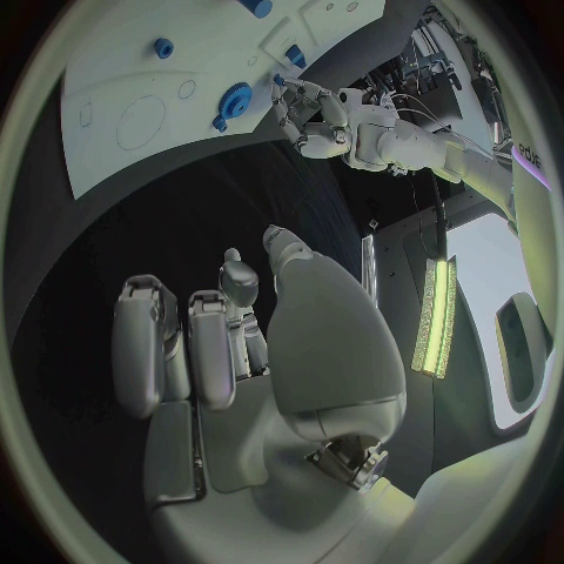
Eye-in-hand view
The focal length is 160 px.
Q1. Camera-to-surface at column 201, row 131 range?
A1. 20.5 cm

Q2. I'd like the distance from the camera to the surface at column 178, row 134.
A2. 17.1 cm

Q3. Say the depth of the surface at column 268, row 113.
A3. 32.9 cm

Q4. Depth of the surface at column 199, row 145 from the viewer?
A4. 24.2 cm

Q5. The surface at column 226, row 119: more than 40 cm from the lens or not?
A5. no

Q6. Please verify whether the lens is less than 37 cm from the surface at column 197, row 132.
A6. yes

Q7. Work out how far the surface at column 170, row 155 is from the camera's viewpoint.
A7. 19.9 cm

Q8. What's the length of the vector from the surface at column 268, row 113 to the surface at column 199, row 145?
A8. 21.1 cm

